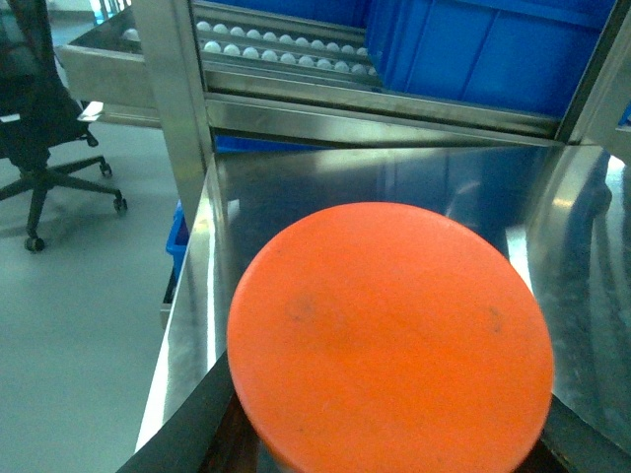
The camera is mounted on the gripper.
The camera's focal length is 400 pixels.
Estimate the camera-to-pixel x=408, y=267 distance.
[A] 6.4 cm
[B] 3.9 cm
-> [A]
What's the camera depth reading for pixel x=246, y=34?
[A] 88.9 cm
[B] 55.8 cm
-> [A]
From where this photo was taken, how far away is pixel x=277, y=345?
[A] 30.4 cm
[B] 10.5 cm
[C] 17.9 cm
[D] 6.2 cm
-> [D]
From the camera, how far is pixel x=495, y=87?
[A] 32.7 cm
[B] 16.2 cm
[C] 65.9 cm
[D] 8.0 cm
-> [C]
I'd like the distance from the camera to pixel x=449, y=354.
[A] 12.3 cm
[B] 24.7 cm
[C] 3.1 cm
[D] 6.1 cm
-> [D]
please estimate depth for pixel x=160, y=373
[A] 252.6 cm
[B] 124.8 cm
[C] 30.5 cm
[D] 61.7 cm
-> [C]
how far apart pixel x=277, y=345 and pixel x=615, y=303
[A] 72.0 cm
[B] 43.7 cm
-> [B]
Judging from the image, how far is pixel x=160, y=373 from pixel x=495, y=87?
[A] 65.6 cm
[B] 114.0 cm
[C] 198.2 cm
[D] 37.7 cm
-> [A]
